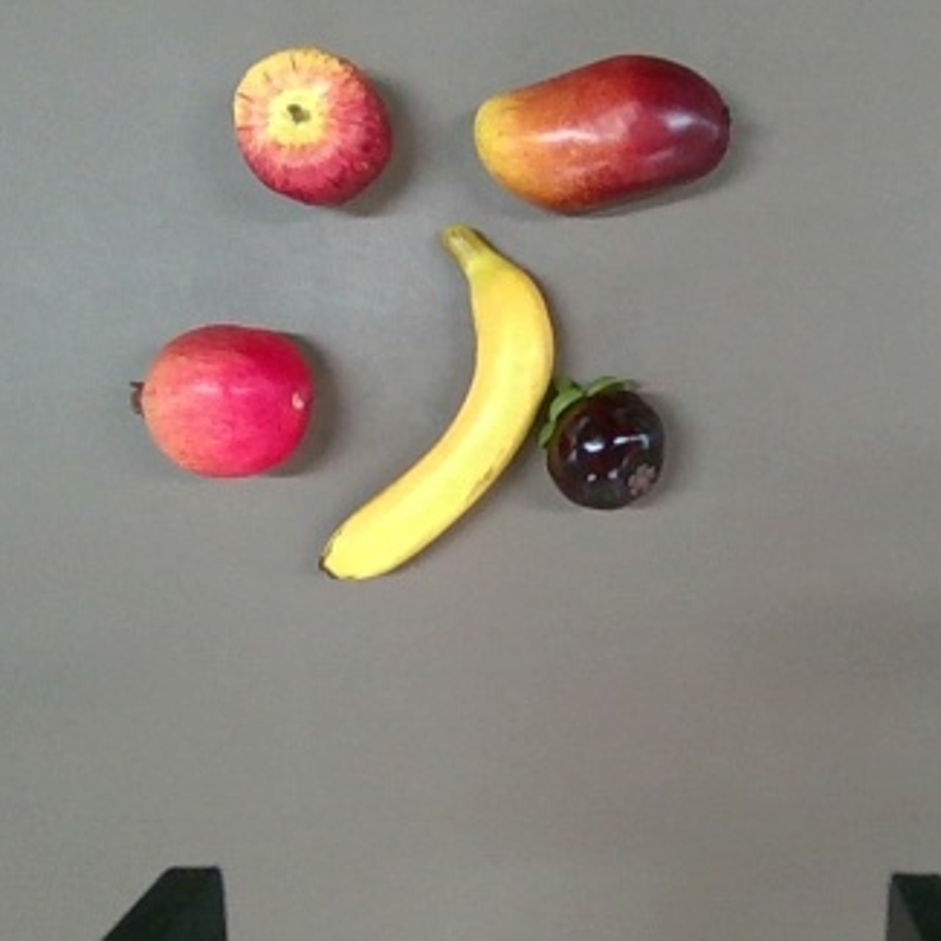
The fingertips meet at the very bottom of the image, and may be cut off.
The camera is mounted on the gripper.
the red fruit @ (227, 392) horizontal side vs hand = left
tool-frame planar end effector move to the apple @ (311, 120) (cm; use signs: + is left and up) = (13, 21)
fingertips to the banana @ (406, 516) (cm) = 42
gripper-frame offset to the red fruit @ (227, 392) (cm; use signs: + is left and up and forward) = (18, 8, 37)
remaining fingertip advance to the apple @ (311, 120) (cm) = 37
